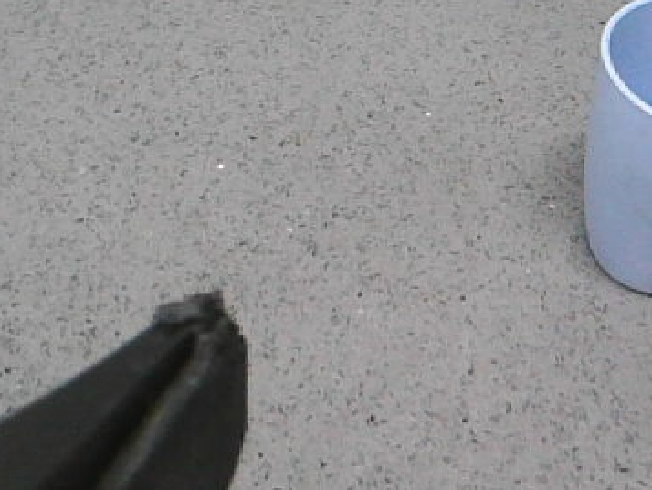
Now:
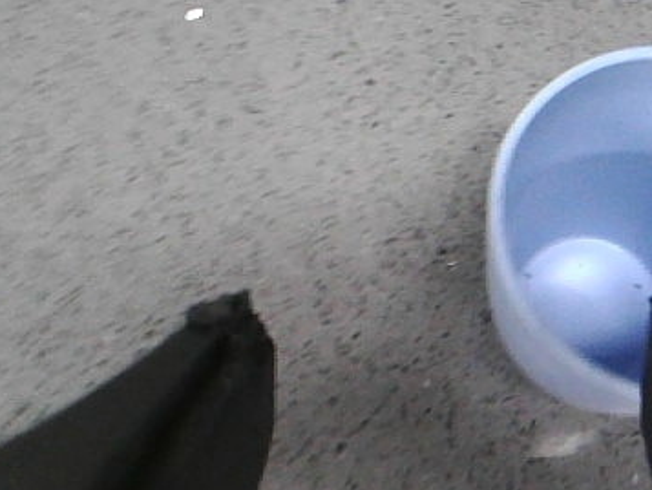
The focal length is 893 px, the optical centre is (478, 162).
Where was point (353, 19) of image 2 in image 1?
[492, 66]
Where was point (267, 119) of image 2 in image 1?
[427, 112]
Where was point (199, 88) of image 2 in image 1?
[383, 90]
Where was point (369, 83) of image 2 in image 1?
[500, 101]
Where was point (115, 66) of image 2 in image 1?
[329, 72]
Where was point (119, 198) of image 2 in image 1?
[321, 141]
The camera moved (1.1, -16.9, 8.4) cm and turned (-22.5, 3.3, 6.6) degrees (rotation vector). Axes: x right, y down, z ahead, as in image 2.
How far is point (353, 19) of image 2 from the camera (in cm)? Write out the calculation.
Match in image 1: (492, 66)
Lens distortion: small
With the camera's turn undone = (492, 66) rotated by (22.5, -3.3, -6.6) degrees = (403, -323)
Shift in y = -323 - 19 = -342 px
Pixels from centre = -323 - 162 = -485 px
Depth = (focal length * move down - pixels from centre * move ahead) / shift = (893 * (-16.9) - (-485) * 8.4) / (-342) = (-15091.7 - (-4074)) / (-342) = -11017.7 / (-342) = 32.2 cm
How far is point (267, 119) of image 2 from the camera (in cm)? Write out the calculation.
Match in image 1: (427, 112)
Lens distortion: small
With the camera's turn undone = (427, 112) rotated by (22.5, -3.3, -6.6) degrees = (338, -258)
Shift in y = -258 - 119 = -377 px
Pixels from centre = -258 - 162 = -420 px
Depth = (focal length * move down - pixels from centre * move ahead) / shift = (893 * (-16.9) - (-420) * 8.4) / (-377) = (-15091.7 - (-3528)) / (-377) = -11563.7 / (-377) = 30.7 cm
